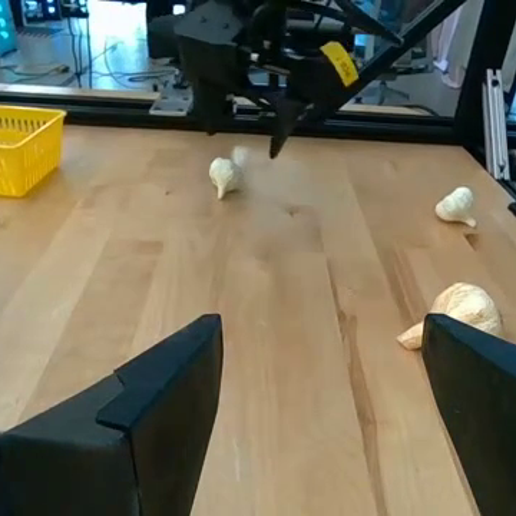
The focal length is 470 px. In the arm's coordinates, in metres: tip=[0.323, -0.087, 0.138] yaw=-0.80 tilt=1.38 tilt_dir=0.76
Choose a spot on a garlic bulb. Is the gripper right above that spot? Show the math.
Garlic bulb: pixel (455, 207)
Where the gripper would land: below the picture
Offset right in the picture ≈ 0.170 m
Offset up in the picture ≈ 0.343 m
Picture right, in the arm's axes = (cos(yaw), sin(yaw)) = (cos(-0.80), sin(-0.80)) = (0.697, -0.717)
Picture up, in the arm's axes = (-sin(yaw), cos(yaw)) = (0.717, 0.697)
Move = offset right × picture right + offset up × picture up = 0.170 × (0.697, -0.717) + 0.343 × (0.717, 0.697) = (0.364, 0.117) m
Goal = tip + move = (0.323, -0.087) + (0.364, 0.117) = (0.687, 0.030) m
Distance to move = √(0.364² + 0.117²) = 0.382 m
Lined up (within 0.02 m)? 0.382 ≥ 0.02, so no
